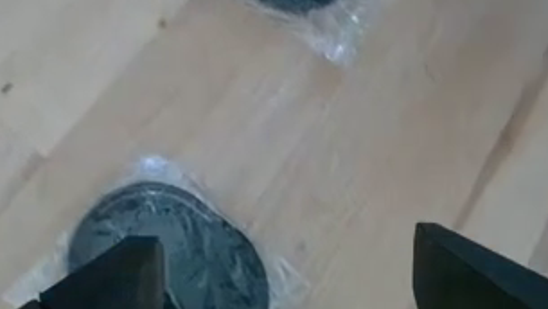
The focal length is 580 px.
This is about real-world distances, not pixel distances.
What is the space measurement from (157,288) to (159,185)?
0.607 feet

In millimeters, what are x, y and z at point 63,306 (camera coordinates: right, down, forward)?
(-26, 19, 72)

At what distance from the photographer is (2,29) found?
0.277m

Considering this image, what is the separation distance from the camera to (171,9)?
306mm

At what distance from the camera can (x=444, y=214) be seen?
322 millimetres

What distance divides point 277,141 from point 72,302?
23.5 cm

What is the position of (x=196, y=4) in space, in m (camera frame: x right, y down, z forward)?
(-0.042, -0.081, 0.311)

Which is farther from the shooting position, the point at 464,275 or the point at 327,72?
the point at 327,72

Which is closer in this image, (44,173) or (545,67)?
(44,173)

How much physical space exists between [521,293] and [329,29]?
267 mm

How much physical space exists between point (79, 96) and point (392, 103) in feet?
0.554

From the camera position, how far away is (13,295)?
0.250 metres

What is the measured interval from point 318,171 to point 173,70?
0.301 ft

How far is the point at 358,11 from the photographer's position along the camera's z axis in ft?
1.112

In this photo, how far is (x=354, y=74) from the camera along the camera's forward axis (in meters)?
0.328

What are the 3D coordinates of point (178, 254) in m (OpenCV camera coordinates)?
(-0.045, 0.046, 0.268)

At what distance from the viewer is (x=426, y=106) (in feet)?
1.102

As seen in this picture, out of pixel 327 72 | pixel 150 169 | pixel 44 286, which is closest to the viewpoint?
pixel 44 286

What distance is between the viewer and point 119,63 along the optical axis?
0.290m

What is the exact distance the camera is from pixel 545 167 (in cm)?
34.8

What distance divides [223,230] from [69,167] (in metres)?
0.079

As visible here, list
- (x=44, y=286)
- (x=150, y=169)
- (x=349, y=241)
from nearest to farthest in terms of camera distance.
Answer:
(x=44, y=286)
(x=150, y=169)
(x=349, y=241)

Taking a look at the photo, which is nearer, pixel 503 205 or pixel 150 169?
pixel 150 169
